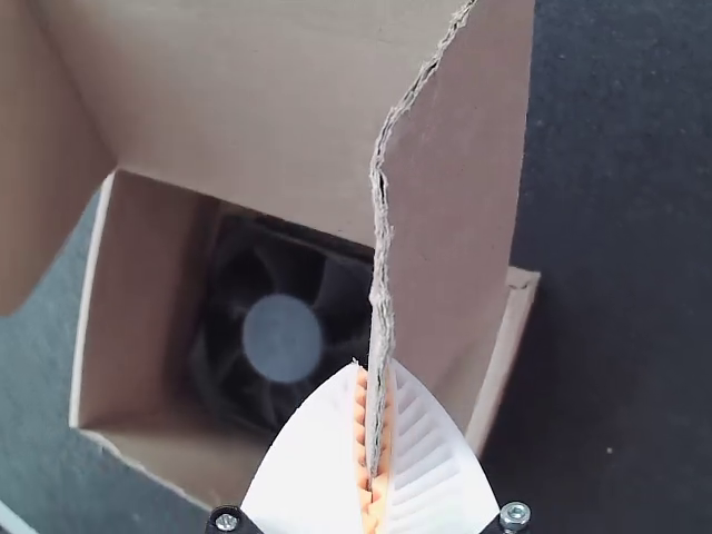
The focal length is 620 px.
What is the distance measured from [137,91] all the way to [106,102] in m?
0.017

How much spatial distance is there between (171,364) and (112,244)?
0.289 feet

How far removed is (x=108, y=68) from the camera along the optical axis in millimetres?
199

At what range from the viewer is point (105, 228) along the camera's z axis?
239mm

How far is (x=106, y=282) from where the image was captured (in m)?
0.248

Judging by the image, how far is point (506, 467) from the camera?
0.909ft

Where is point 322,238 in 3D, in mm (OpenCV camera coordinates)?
(-19, -19, 276)

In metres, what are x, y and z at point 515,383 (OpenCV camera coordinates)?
(0.070, 0.048, 0.276)

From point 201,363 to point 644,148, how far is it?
24.1 cm

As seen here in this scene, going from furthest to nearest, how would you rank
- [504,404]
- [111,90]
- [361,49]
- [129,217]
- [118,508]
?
[118,508], [504,404], [129,217], [111,90], [361,49]

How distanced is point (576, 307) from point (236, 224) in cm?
16.5

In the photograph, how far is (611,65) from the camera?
257 mm

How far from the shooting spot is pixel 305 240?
27.7 centimetres

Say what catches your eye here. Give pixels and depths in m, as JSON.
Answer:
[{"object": "black cooling fan", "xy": [277, 334], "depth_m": 0.277}]

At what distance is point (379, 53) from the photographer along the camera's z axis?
17.3 cm

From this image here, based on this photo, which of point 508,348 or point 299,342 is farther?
point 299,342

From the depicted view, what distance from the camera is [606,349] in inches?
10.31

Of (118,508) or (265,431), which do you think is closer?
(265,431)
